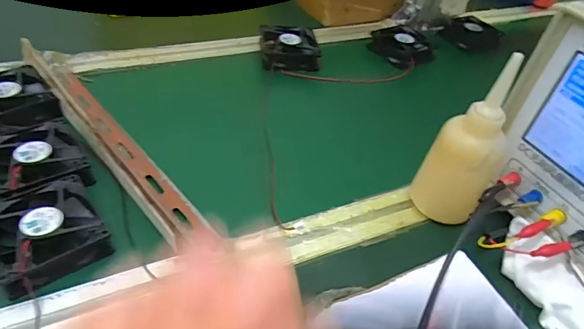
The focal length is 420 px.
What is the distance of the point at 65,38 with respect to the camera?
3.328 ft

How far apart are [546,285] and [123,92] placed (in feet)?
1.695

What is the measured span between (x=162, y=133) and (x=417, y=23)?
44.9cm

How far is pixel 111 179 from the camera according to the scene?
0.405 meters

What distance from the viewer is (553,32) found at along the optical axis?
34.0 cm

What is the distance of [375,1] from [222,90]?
30.2 centimetres

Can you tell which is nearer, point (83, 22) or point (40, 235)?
point (40, 235)

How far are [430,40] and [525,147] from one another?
34.2 centimetres

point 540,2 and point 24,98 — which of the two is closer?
point 24,98

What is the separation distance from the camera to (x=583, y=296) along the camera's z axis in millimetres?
344

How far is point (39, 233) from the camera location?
329 millimetres

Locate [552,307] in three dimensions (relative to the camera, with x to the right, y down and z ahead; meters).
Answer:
(0.208, 0.114, 0.339)

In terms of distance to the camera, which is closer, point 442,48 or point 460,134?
point 460,134

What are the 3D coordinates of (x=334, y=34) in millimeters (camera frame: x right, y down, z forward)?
(68, -212, 689)

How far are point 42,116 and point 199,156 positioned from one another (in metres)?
0.219

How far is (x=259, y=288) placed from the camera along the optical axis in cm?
8.5

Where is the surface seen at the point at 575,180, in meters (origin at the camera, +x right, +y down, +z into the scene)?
(0.238, 0.013, 0.357)

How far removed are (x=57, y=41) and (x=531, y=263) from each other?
106.4 cm

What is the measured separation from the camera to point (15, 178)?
0.365 m

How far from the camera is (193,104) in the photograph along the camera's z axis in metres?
0.602

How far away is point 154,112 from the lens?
0.585 meters

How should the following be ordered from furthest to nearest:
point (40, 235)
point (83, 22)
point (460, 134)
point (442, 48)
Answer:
point (83, 22) > point (442, 48) > point (460, 134) > point (40, 235)

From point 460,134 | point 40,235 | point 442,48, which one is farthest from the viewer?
point 442,48
